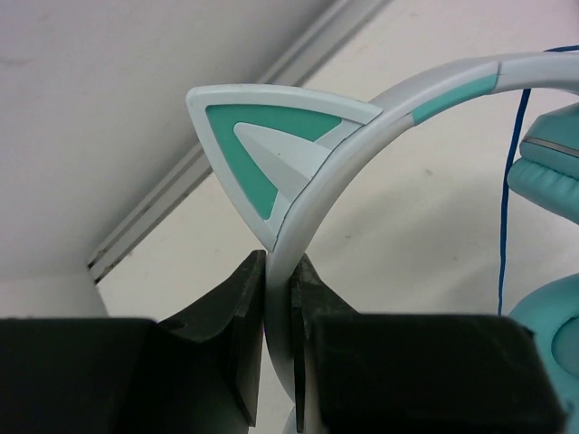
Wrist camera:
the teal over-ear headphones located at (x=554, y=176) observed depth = 0.116 m
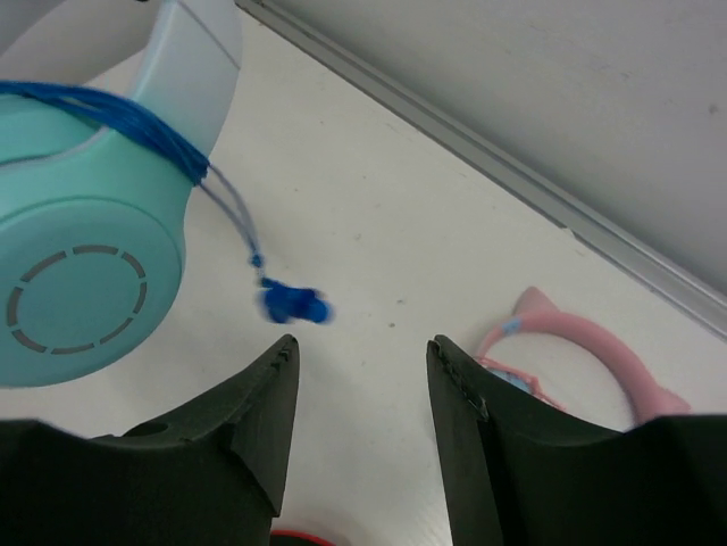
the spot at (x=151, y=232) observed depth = 0.120 m
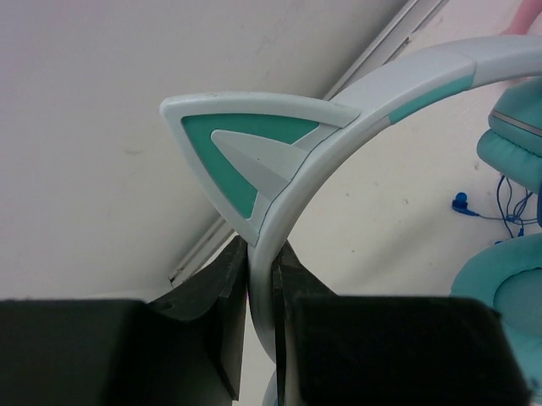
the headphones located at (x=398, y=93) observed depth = 0.090 m
